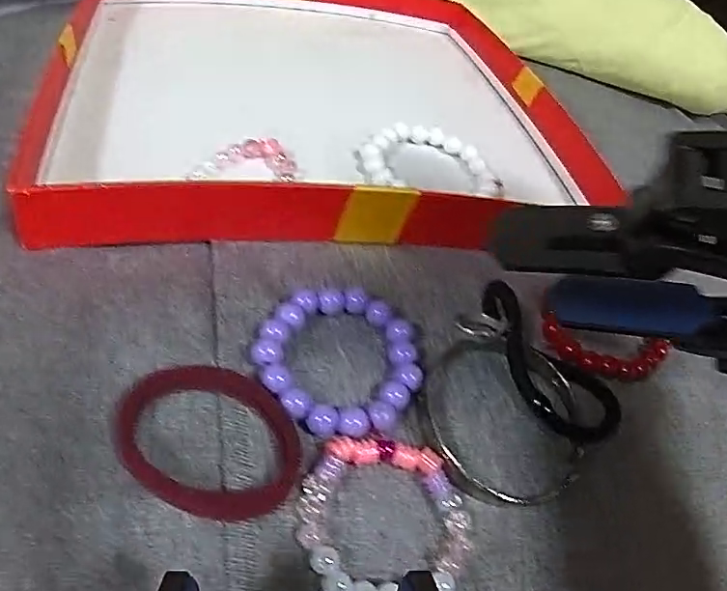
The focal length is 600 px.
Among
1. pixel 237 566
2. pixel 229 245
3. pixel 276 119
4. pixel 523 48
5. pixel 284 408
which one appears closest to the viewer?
pixel 237 566

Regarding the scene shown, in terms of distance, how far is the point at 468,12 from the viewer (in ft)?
1.346

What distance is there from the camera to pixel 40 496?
0.449ft

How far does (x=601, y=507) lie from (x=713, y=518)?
61 millimetres

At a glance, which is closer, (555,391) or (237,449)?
(237,449)

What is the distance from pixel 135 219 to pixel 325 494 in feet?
0.387

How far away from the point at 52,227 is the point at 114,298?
3.8 cm

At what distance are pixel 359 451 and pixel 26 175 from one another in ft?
0.536

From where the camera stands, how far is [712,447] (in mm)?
216

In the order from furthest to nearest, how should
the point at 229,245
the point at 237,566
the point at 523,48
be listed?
the point at 523,48, the point at 229,245, the point at 237,566

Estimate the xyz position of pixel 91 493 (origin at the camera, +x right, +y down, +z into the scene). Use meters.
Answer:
(-0.074, 0.052, 0.142)

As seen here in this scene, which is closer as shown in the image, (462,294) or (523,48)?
(462,294)

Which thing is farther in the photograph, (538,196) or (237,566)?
(538,196)

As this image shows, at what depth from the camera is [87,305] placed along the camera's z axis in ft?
0.602

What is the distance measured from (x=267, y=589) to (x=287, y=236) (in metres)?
0.131

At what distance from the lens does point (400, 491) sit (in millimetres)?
167

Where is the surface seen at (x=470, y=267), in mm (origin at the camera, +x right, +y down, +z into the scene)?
(44, -13, 241)

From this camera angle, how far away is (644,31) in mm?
454

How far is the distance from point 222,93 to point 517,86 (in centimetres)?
18.3

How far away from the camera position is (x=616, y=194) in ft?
0.896

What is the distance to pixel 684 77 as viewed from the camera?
1.574 feet

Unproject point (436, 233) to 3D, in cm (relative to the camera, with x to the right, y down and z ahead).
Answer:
(3.0, -2.6, 23.7)

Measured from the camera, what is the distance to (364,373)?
191 mm
